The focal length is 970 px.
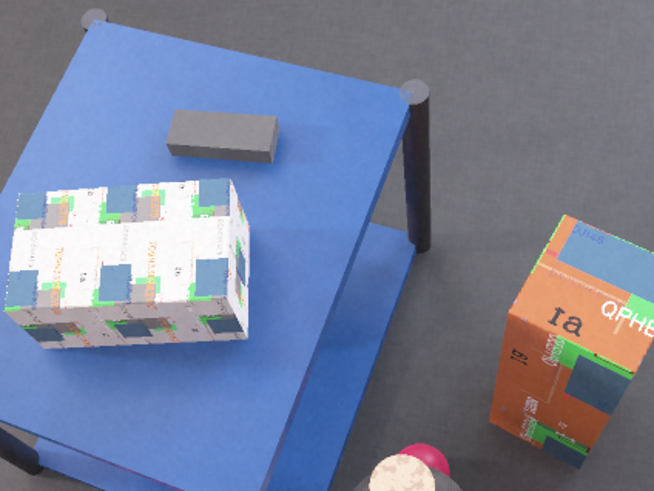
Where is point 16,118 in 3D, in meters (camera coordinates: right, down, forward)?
(-0.306, -0.126, 0.942)

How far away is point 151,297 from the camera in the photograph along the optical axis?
1.714ft

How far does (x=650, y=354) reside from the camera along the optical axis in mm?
779

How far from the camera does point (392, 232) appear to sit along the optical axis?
83.0cm

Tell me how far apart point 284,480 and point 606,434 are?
24.7 cm

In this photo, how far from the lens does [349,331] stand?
79.6cm

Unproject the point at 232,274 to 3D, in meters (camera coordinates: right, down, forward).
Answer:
(-0.053, 0.016, 0.537)

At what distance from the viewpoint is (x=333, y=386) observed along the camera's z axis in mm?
776

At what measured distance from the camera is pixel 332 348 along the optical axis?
791mm

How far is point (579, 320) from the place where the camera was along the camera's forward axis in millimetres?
555

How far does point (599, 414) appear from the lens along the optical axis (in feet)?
2.039
